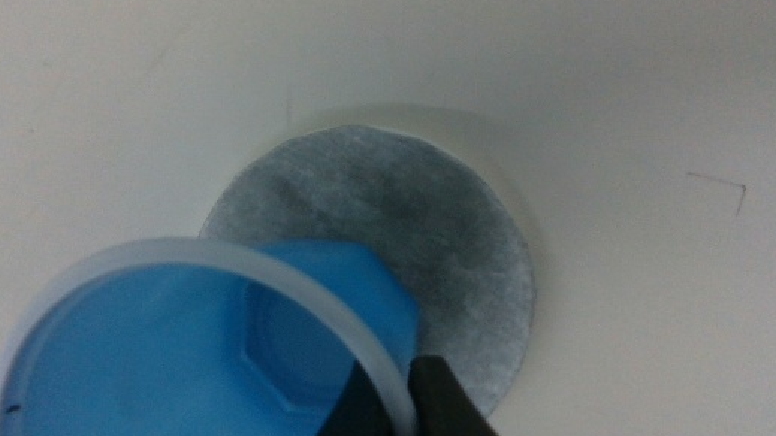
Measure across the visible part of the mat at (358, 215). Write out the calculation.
True span ≈ 8.1 cm
Edge pixels: (263, 155), (531, 325)
Apparent span = √((531 - 263)² + (325 - 155)²) = 317 px
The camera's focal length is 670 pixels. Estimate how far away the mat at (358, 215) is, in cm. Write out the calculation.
Distance = focal length × true span / apparent span = 670 × 8.1 / 317 = 17.1 cm
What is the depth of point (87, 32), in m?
0.18
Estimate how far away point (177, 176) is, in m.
0.18
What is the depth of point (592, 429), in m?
0.17
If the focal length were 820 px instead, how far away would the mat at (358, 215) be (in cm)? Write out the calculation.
Distance = focal length × true span / apparent span = 820 × 8.1 / 317 = 21.0 cm
